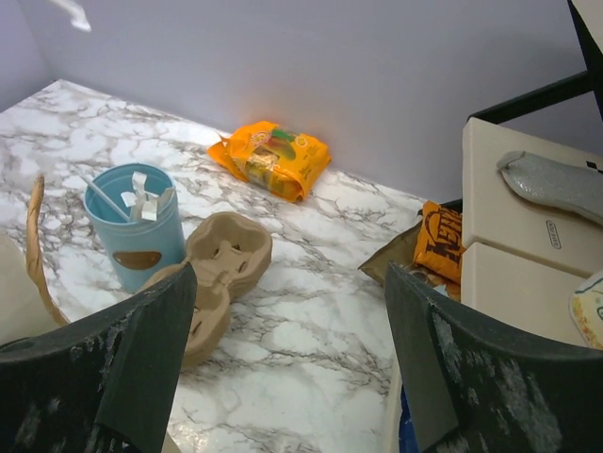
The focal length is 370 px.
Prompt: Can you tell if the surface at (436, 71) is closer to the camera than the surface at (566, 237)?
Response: nope

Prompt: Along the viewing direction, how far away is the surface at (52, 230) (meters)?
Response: 0.580

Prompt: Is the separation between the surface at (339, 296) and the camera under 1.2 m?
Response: yep

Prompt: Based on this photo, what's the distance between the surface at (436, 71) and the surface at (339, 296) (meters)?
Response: 0.384

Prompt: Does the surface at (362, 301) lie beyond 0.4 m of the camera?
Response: yep

